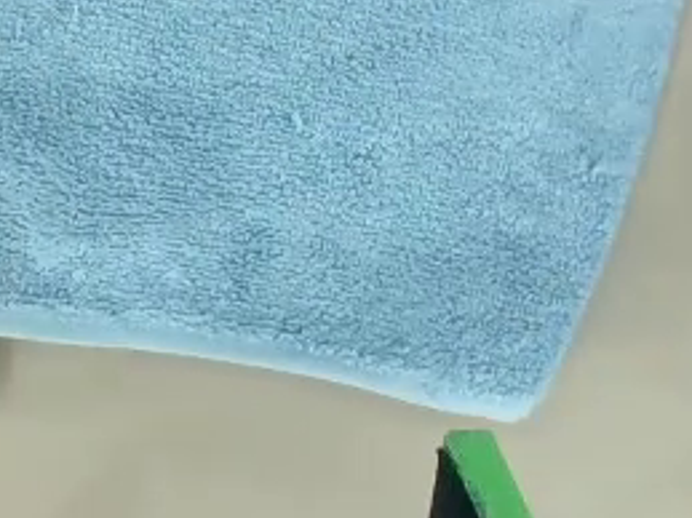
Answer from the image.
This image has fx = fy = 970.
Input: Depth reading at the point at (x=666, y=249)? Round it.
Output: 26 cm from the camera.
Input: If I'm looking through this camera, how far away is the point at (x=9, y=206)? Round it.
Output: I'd say 22 cm.
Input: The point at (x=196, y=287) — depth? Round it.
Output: That's 24 cm.
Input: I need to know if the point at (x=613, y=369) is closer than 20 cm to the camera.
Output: No.
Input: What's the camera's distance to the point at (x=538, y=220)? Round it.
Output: Its depth is about 25 cm.
